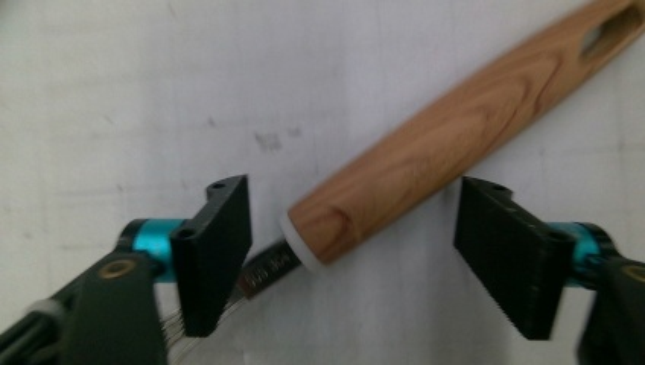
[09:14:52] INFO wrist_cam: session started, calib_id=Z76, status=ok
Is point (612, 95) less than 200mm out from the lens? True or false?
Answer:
true
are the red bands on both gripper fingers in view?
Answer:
Yes, but they're teal, not red.
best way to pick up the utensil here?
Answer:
Grip it around the thick handle and keep the jaws off the thin wires.
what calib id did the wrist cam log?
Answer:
Z76
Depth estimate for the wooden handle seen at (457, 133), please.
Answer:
86mm
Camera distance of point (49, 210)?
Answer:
114mm
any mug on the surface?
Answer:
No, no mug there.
